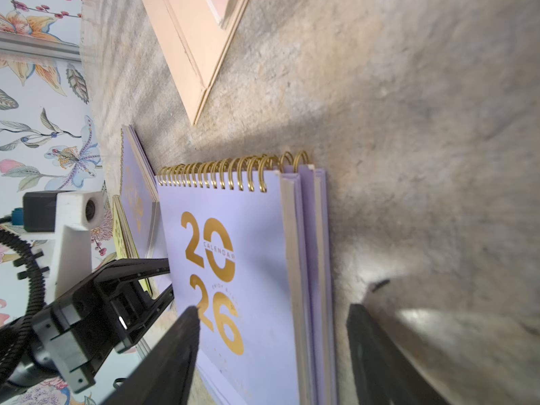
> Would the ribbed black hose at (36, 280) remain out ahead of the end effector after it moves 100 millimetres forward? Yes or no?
no
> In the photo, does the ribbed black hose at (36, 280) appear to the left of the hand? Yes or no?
yes
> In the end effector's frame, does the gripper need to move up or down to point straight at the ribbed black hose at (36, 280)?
down
